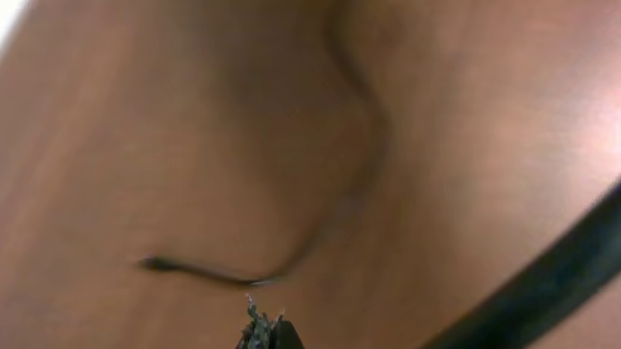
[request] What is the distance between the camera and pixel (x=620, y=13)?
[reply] About 0.271 metres
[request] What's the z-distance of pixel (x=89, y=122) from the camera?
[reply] About 0.331 metres
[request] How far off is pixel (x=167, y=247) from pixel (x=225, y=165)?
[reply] About 0.070 metres
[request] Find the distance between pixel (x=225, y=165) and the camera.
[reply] About 0.289 metres
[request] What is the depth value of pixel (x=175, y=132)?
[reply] About 0.309 metres
